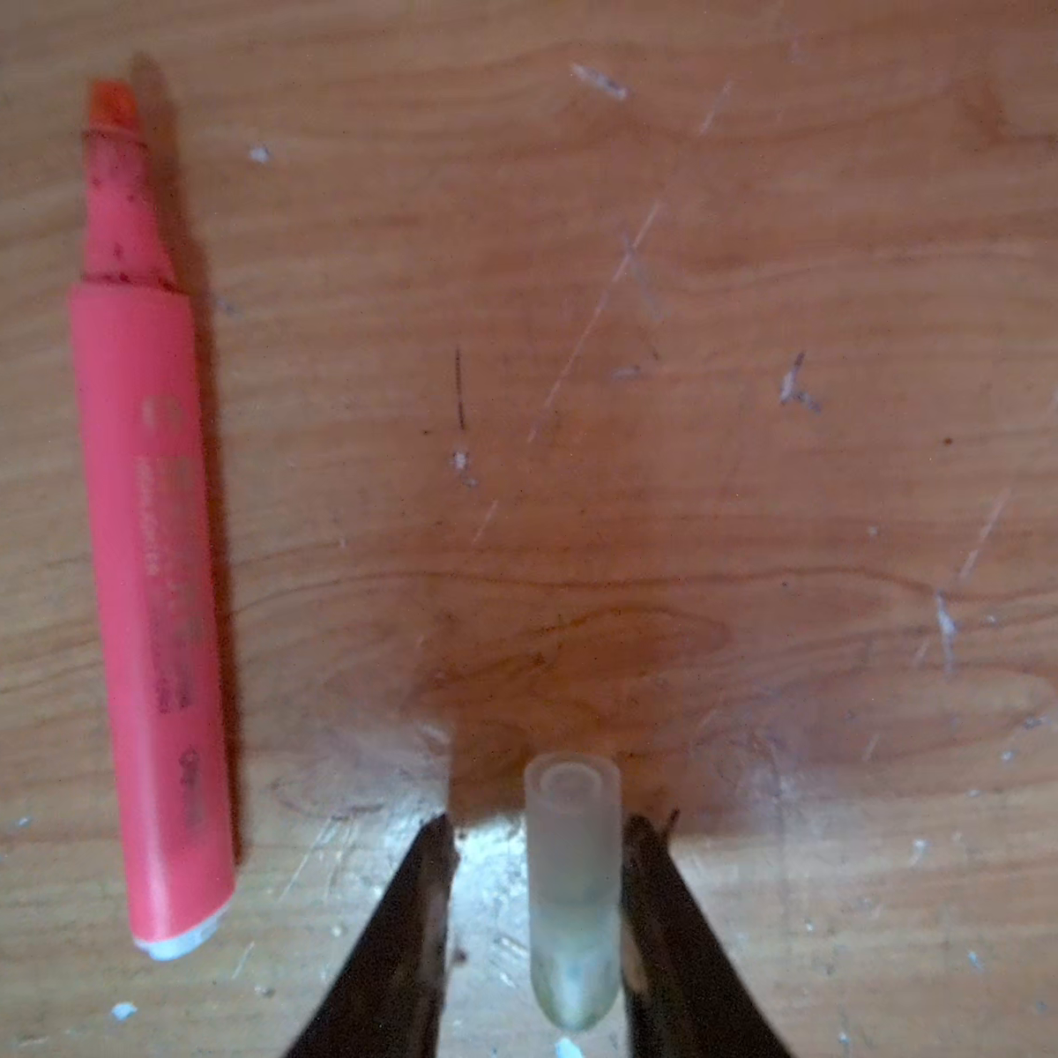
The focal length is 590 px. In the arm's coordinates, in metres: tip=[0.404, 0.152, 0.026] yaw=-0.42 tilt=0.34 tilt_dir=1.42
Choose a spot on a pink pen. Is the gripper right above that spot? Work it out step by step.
Pink pen: at (134, 339)
Going straight down, the gripper lands at: (528, 850)
Gap right in the image ~ -0.054 m
Gap up in the image ~ 0.074 m
Image right, in the arm's axes = (cos(yaw), sin(yaw)) = (cos(-0.42), sin(-0.42)) = (0.913, -0.408)
Image up, in the arm's axes = (-sin(yaw), cos(yaw)) = (0.408, 0.913)
Move = gap right * image right + gap up * image up = -0.054 * (0.913, -0.408) + 0.074 * (0.408, 0.913) = (-0.019, 0.090) m
Target = tip + move = (0.404, 0.152) + (-0.019, 0.090) = (0.385, 0.242) m
Distance to move = sqrt((-0.019)**2 + 0.090**2) = 0.092 m
Lined up (within 0.02 m)? 0.092 >= 0.02, so no
